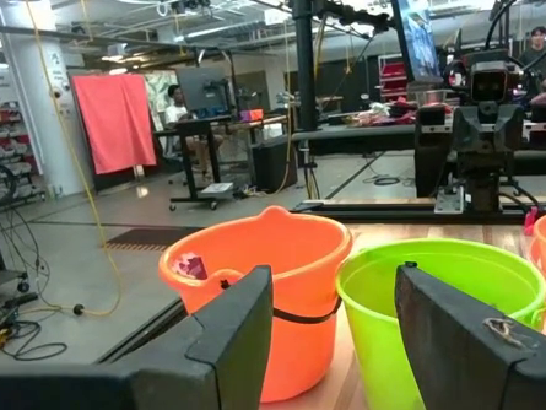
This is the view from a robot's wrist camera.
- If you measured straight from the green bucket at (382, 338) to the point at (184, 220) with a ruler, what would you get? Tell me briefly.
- I get 13.4 feet.
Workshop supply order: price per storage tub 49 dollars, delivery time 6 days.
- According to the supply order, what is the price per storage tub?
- The price per storage tub is 49 dollars.
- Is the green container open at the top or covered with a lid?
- It is open at the top, with no lid on it.
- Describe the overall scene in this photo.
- Brightly coloured buckets stand on a wooden surface in front of a gripper's dark jaws, with robotic equipment just behind them. Beyond is a large workshop-like room with cables, desks, screens and a pinkish-red cloth hanging up. A person can be seen at a desk in the background.
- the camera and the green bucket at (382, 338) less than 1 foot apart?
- Yes.
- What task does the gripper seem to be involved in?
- Probably sorting items into buckets
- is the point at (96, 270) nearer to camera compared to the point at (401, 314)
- No.
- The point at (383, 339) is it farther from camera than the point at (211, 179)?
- No.
